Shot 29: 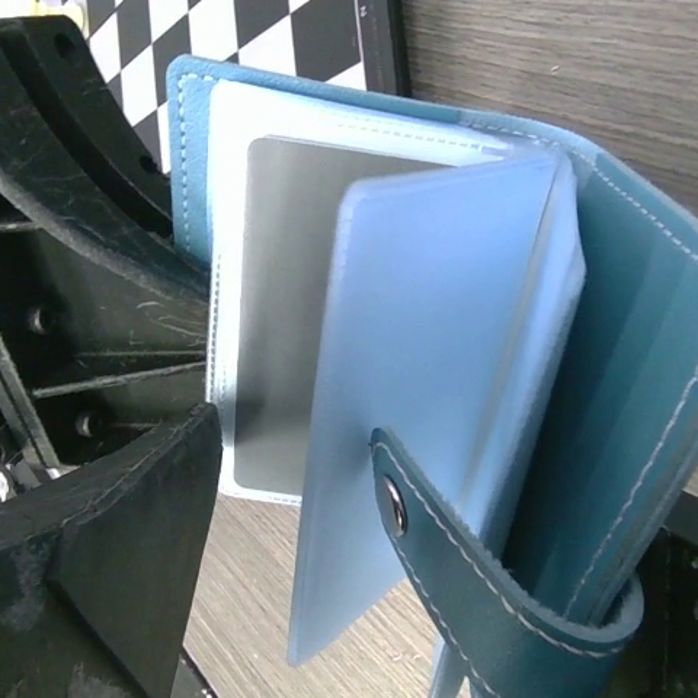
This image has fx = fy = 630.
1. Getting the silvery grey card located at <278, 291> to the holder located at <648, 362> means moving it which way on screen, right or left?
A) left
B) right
B)
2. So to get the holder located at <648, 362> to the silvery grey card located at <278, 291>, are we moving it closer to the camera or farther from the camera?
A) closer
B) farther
B)
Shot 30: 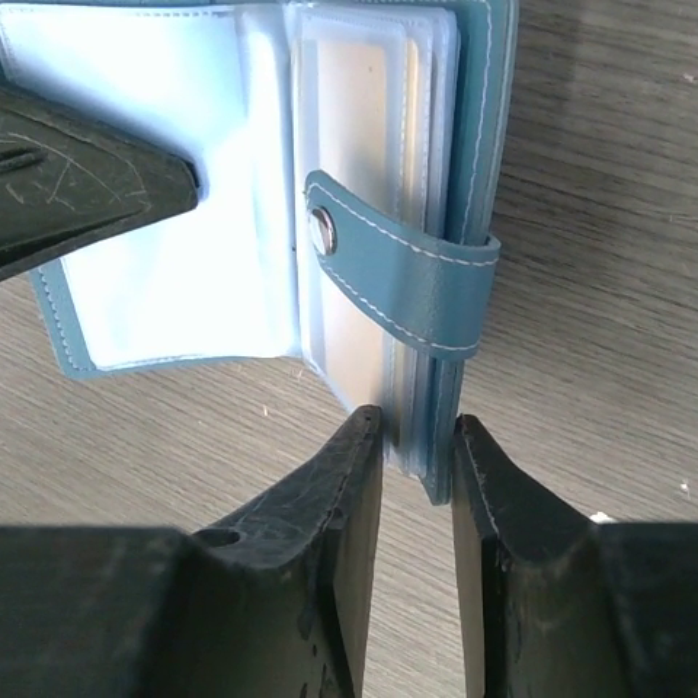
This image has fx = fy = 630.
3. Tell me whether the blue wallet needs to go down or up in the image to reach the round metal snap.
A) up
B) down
B)
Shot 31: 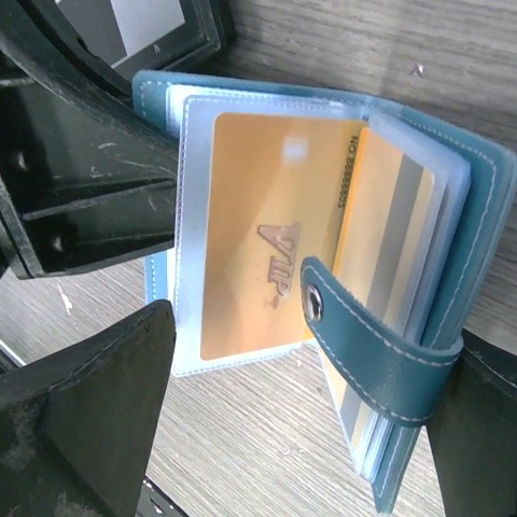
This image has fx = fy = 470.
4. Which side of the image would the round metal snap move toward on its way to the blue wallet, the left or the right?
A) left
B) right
B)
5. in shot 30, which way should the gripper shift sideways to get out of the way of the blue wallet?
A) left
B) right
B)
